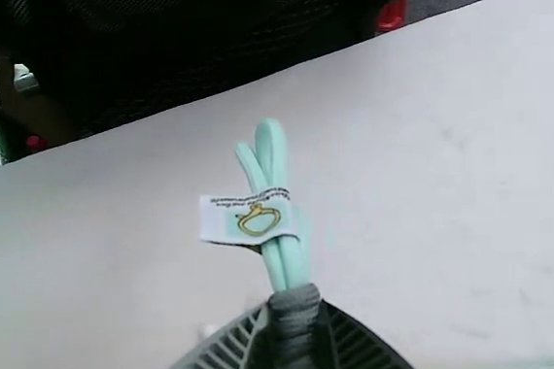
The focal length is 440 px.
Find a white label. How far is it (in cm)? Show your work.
Position in the image: (259, 218)
Edge pixels: (200, 224), (292, 212)
Size in pixels = √((292 − 200)² + (224 − 212)²) = 93 px
Real size ≈ 2.9 cm
Depth = focal length × real size ÷ size in pixels = 440 × 2.9 ÷ 93 = 13.7 cm
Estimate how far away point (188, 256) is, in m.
0.345
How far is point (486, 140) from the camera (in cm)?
36.4
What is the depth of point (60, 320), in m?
0.333
